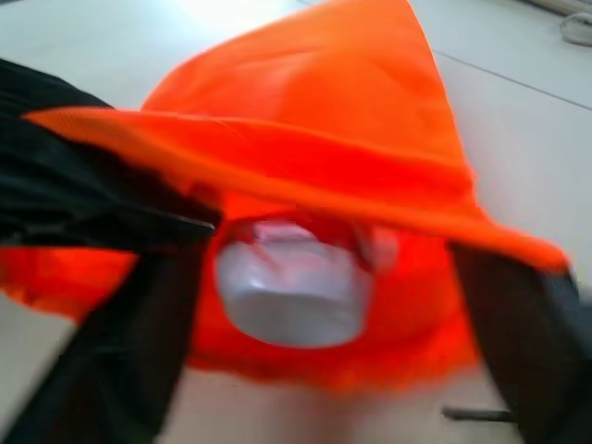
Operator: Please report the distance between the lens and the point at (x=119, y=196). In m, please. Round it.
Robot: 0.06 meters.
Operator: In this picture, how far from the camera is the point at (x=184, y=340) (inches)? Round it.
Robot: 3 inches.
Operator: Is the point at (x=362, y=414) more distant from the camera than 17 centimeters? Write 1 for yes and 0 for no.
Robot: 0
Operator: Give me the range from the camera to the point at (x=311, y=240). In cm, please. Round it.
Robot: 8 centimeters.
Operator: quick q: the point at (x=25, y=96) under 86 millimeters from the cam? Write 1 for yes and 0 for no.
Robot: 1
